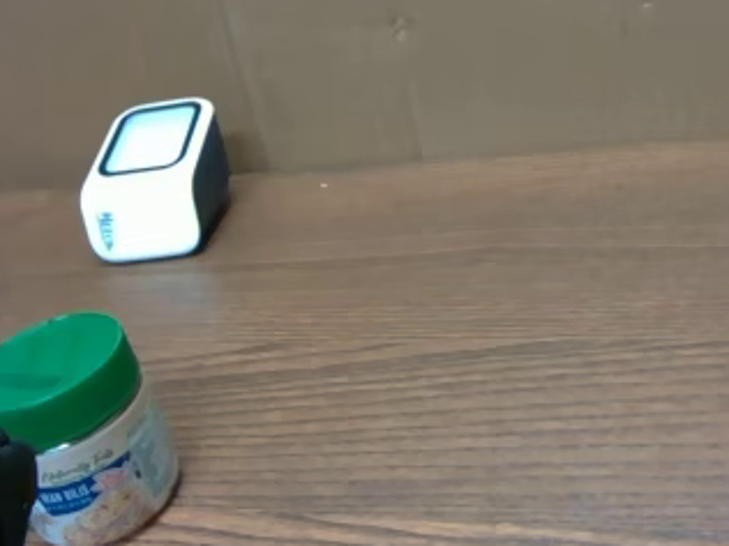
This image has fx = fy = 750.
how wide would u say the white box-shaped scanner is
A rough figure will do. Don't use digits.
one hundred sixteen millimetres
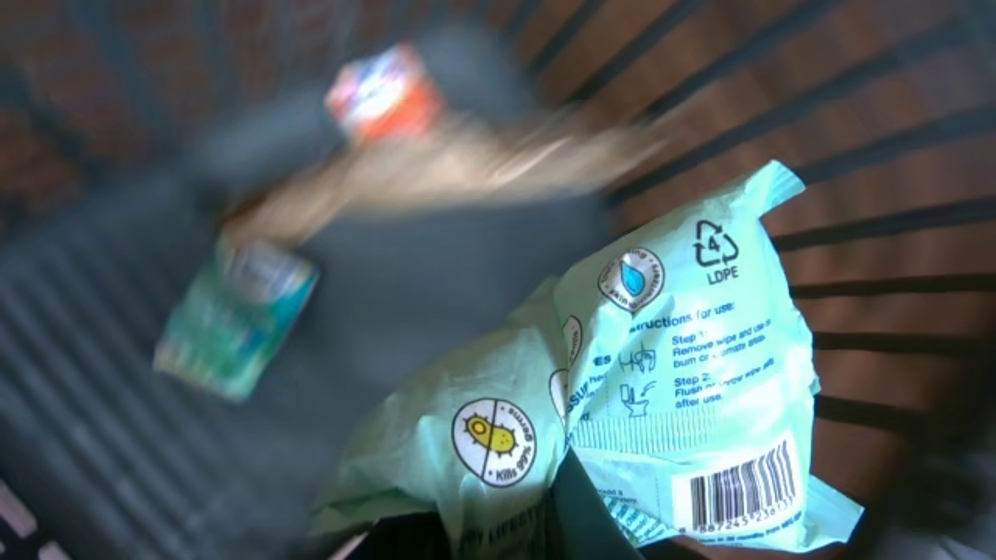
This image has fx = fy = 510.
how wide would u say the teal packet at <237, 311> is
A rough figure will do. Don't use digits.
sixty millimetres
